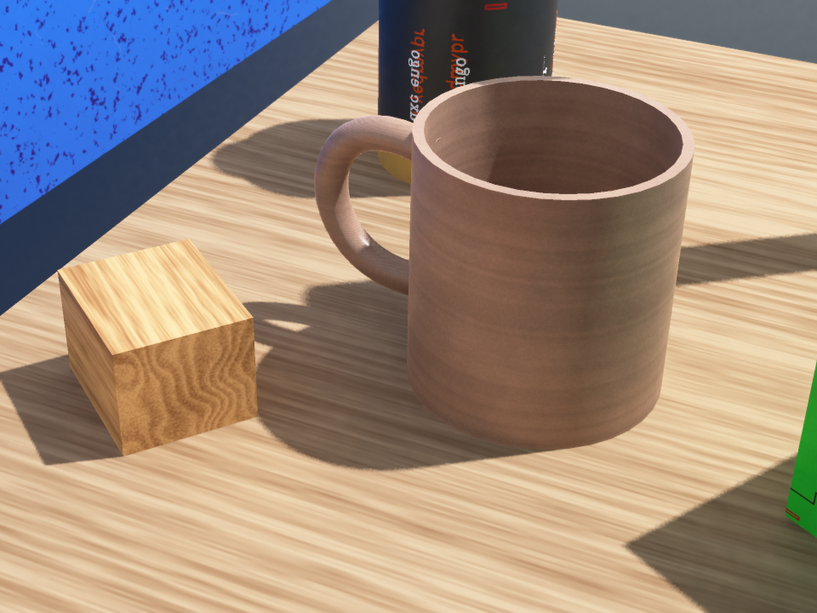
camera-to-mug seen at <525, 268> distance (metres) = 0.362
camera-to-block seen at <159, 345> distance (metres) = 0.373
camera-to-point <441, 27> distance (metres) = 0.481
camera-to-point <231, 362> distance (metres) = 0.387
camera-to-point <188, 552> distance (metres) = 0.354
camera-to-point <538, 413> distance (metres) = 0.385
